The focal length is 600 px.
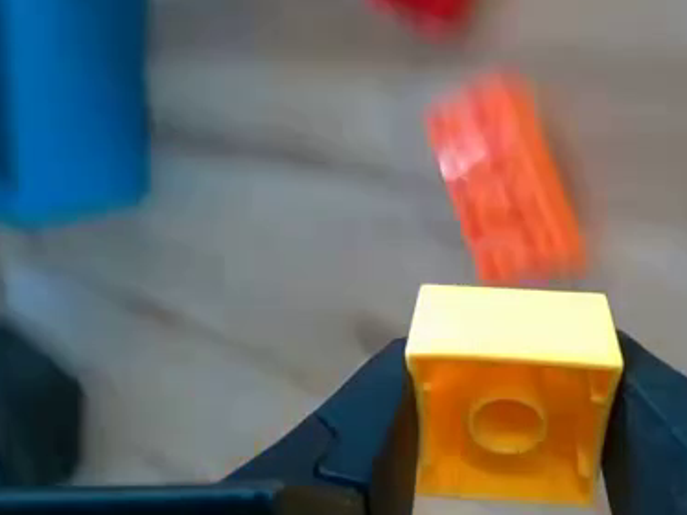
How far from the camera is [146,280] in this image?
37.7cm

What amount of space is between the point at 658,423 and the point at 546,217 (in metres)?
0.119

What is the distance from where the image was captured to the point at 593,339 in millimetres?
83

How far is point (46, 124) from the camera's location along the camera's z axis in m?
0.308

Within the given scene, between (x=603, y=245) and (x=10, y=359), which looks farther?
(x=10, y=359)

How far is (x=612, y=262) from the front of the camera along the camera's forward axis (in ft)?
0.606

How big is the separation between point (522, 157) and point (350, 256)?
10.2cm

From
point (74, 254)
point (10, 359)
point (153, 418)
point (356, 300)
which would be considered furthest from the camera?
point (10, 359)

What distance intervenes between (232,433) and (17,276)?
0.259m

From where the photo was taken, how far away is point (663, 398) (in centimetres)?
7.2

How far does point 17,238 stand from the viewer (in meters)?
0.491

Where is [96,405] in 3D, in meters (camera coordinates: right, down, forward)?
(-0.166, 0.102, 0.442)

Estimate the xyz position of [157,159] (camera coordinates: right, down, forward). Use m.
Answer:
(-0.101, -0.055, 0.352)

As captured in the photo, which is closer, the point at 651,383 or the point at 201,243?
the point at 651,383

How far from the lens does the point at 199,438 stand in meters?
0.362

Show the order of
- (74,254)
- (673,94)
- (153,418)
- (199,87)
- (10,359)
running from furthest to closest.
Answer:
1. (10,359)
2. (74,254)
3. (153,418)
4. (199,87)
5. (673,94)

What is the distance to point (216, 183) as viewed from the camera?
1.048 ft

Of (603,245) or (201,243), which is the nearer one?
(603,245)

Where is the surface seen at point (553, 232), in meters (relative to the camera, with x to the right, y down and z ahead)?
(0.065, -0.008, 0.177)

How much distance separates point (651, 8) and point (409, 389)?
149 mm

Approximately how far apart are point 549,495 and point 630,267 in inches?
4.53

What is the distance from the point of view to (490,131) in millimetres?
185

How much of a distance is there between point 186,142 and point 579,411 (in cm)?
28.6
